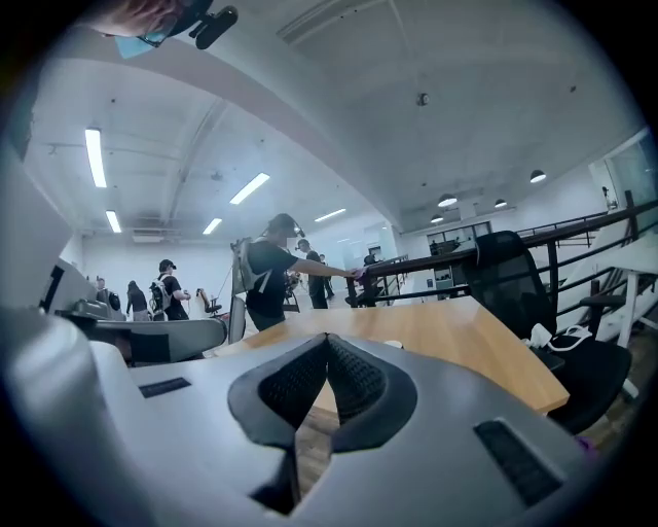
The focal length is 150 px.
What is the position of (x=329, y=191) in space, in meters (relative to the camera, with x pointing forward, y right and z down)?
(4.701, 0.010, -2.147)

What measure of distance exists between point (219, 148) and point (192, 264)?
4110mm

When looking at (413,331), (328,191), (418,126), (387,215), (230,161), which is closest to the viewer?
(413,331)

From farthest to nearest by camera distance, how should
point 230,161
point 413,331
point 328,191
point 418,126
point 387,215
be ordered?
point 328,191, point 387,215, point 230,161, point 418,126, point 413,331

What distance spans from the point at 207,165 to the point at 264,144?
1.280 meters

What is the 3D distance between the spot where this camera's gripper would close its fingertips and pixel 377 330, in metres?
0.669

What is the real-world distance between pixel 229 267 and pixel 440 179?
7.785 metres

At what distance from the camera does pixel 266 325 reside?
1.076m

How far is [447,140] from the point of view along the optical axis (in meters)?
2.248

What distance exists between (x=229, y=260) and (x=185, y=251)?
171.4 cm

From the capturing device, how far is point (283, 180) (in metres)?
3.719

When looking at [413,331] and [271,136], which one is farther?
[271,136]

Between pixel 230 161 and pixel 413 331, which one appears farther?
pixel 230 161

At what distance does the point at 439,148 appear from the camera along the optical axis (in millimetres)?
2508

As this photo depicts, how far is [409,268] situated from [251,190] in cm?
295.4

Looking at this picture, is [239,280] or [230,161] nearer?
[239,280]

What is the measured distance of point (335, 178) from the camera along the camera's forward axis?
407.3cm

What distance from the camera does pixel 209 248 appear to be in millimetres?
4937

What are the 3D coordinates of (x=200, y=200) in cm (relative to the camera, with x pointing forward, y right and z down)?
(332.9, -346.3, -159.8)

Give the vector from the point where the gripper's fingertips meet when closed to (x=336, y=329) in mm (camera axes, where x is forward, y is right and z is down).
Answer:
(670, 47, 320)

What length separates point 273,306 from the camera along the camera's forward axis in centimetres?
112.1

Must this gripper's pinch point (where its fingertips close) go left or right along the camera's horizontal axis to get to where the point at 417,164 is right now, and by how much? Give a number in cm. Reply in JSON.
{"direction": "right", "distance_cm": 211.0}

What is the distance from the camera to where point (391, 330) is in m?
0.632

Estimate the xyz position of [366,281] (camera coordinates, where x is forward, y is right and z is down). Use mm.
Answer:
(1178, 290, 173)

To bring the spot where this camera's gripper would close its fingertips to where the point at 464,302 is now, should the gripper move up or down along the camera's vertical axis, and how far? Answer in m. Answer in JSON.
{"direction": "down", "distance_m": 0.184}

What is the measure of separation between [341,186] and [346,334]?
462.4cm

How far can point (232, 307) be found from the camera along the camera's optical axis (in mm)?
983
